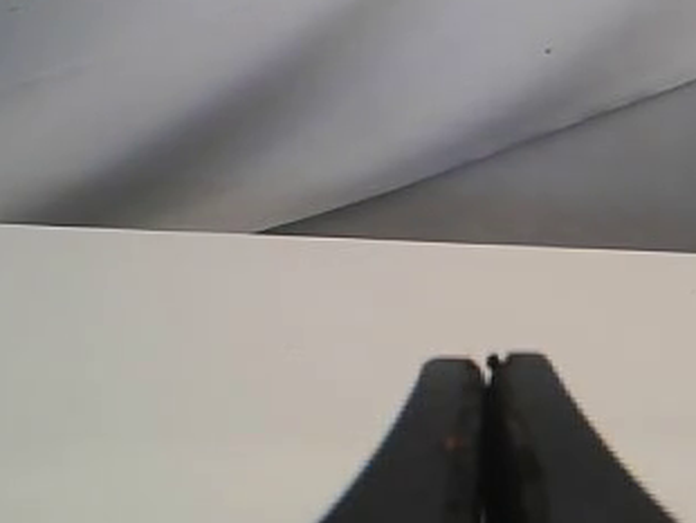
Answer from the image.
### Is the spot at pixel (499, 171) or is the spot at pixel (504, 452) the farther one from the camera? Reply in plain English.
That's the spot at pixel (499, 171).

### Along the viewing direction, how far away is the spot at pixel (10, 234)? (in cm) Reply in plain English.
Roughly 71.7 centimetres.

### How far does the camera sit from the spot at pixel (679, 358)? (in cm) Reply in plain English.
Maybe 60.1 centimetres.

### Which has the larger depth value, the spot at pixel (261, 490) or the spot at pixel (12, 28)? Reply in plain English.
I'd go with the spot at pixel (12, 28).

